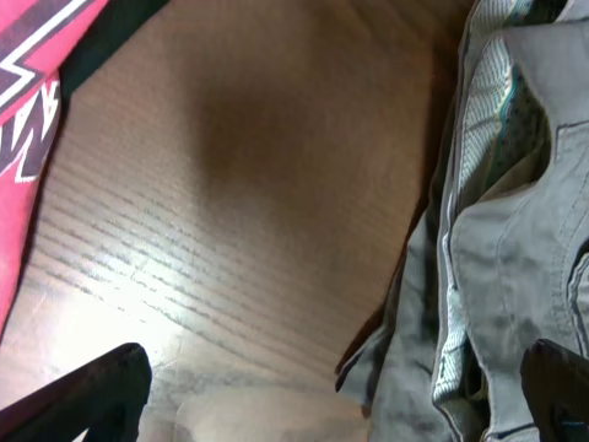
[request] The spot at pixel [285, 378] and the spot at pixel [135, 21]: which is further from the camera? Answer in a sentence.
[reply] I'd go with the spot at pixel [285, 378].
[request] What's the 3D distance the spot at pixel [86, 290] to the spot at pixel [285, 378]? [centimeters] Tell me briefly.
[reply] Best guess: 11.1 cm.
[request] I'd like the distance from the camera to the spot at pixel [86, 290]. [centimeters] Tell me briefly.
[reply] About 20.0 cm from the camera.
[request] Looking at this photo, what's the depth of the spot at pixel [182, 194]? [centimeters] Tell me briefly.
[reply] Roughly 20.0 cm from the viewpoint.
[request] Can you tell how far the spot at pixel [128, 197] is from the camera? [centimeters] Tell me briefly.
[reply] Looks like 19.7 cm.
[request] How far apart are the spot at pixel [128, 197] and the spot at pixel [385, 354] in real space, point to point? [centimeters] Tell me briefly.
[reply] Estimated: 15.9 cm.
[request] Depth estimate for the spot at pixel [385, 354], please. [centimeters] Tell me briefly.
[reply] Looks like 22.4 cm.
